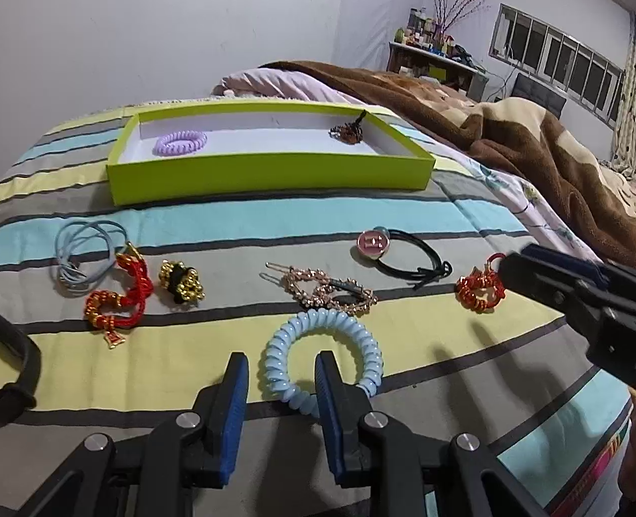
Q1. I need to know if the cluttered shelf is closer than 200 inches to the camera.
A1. Yes.

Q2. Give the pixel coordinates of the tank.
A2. Not in frame.

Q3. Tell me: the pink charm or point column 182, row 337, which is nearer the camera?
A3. point column 182, row 337

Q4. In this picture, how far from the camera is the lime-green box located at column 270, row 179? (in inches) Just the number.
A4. 8.8

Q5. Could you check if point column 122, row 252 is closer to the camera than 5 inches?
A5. No.

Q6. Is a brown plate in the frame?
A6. No.

